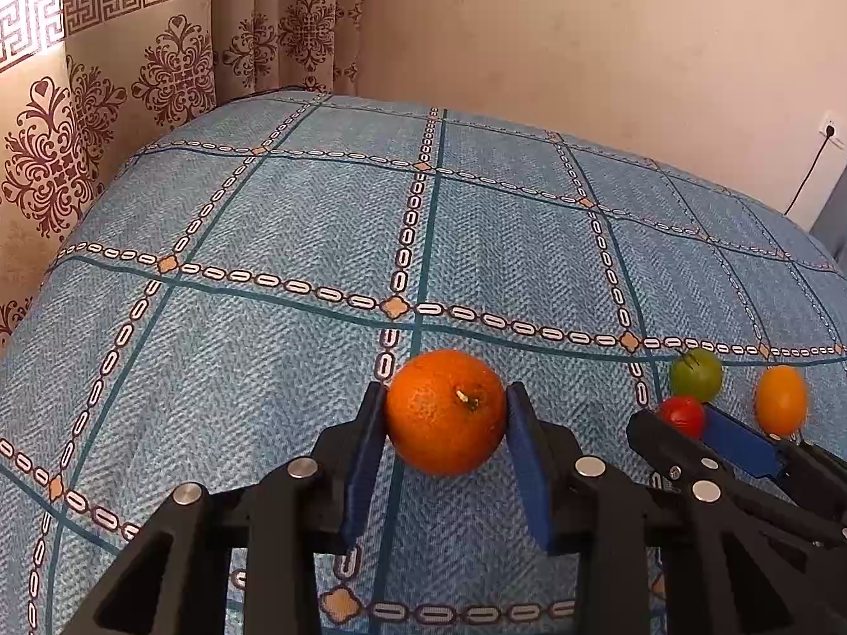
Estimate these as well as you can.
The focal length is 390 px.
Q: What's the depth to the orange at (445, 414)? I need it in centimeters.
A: 10.3 centimeters, roughly.
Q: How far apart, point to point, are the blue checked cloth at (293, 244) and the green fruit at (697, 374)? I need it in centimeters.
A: Just about 21.8 centimeters.
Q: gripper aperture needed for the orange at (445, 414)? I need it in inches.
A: About 1.4 inches, judging by the image.
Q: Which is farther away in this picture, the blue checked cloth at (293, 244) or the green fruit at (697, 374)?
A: The blue checked cloth, by depth.
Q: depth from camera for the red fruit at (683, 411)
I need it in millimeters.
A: The red fruit at (683, 411) sits about 148 millimeters away.
